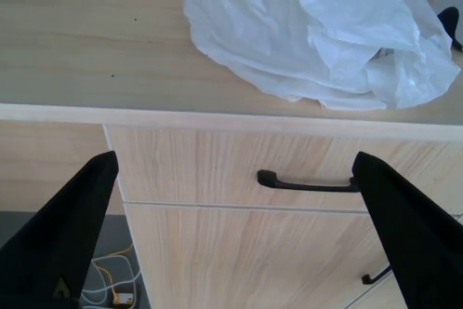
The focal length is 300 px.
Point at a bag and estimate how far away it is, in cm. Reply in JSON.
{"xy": [355, 54], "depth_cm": 23.6}
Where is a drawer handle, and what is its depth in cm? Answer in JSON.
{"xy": [268, 180], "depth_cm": 35.1}
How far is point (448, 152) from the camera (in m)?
0.32
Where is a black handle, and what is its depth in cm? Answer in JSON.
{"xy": [367, 280], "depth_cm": 55.9}
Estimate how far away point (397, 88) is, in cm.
25.0
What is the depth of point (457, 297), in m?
0.07
